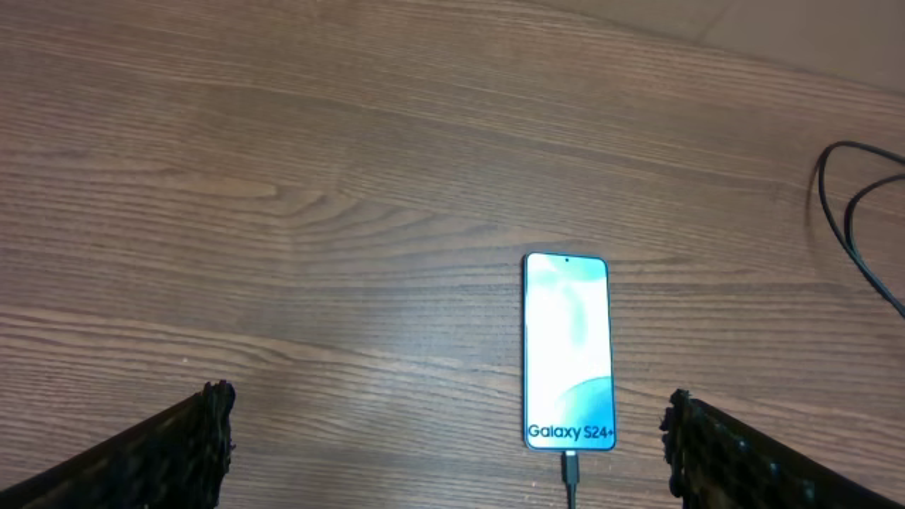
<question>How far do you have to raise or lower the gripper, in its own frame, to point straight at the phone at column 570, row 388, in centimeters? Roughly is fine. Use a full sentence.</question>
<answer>The up/down offset of the phone at column 570, row 388 from the tool axis, in the end effector's frame, is 18 centimeters down.</answer>
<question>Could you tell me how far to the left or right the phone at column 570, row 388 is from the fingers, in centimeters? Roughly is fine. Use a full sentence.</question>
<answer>With respect to the gripper tips, the lateral displacement of the phone at column 570, row 388 is 9 centimeters right.</answer>
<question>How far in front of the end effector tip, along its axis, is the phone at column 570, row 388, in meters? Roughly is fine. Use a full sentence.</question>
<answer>The fingertips would draw even with the phone at column 570, row 388 after a forward move of 0.21 meters.</answer>
